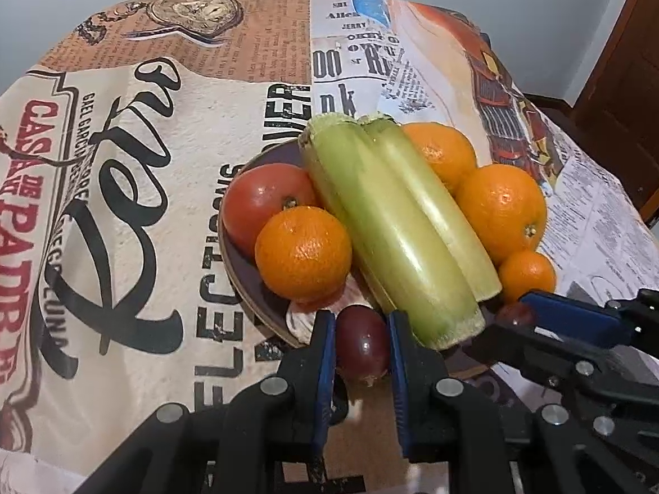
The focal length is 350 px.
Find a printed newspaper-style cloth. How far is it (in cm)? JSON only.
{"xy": [74, 295], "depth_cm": 13.4}
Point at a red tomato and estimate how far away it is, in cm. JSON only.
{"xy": [261, 191], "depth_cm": 14.5}
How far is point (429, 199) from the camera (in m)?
0.160
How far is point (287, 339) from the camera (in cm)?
13.1
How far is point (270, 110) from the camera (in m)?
0.279
